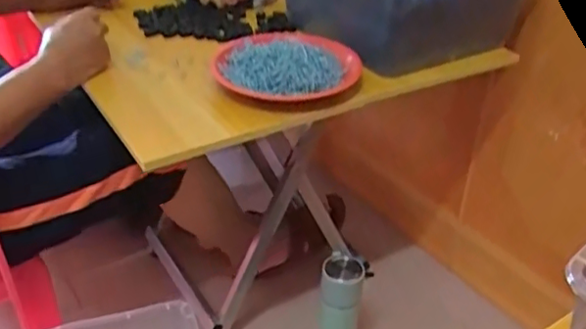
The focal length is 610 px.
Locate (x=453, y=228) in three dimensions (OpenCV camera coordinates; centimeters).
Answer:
(34.3, 13.8, 130.0)

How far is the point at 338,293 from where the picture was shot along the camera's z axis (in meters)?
0.994

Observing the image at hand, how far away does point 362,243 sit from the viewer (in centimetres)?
159.0

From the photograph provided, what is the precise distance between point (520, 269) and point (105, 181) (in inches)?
34.36

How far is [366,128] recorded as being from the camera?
1.301 m

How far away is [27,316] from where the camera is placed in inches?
35.06

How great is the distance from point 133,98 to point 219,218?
46.0cm

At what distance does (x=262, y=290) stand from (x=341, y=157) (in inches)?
13.61

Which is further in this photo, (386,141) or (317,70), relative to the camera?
(386,141)

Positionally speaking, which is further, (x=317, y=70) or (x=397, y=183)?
(x=397, y=183)

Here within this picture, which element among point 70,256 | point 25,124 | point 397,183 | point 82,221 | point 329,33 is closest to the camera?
point 25,124

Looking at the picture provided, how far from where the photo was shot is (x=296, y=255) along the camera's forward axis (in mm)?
1267

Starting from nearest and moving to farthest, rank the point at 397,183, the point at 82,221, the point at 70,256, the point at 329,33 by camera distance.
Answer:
the point at 82,221
the point at 329,33
the point at 70,256
the point at 397,183

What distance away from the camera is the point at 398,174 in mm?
1432

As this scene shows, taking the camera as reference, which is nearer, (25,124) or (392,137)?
(25,124)

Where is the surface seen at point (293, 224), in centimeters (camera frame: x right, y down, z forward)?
(0.1, 12.2, 122.7)

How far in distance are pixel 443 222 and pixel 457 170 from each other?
6.09 inches

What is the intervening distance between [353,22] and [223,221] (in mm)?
570

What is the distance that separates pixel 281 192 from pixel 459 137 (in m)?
0.491

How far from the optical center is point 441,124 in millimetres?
1319

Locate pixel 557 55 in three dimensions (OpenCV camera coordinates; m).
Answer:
(0.446, -0.184, 1.024)

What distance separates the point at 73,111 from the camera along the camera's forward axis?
81.5 cm

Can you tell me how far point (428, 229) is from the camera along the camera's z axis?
1380 millimetres
